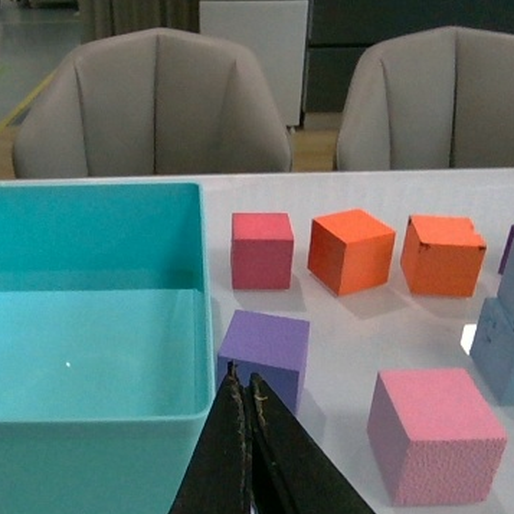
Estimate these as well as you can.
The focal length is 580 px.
Query: Looking at the picture, what's the actual width of the block at (436, 436)? A rough figure will do.
Result: 9 cm.
Query: Report the depth value at the block at (436, 436). A rough figure will do.
Result: 33 cm.
Query: From the block at (436, 436), how far is the purple cube at (267, 343)? A rough figure will do.
Result: 12 cm.
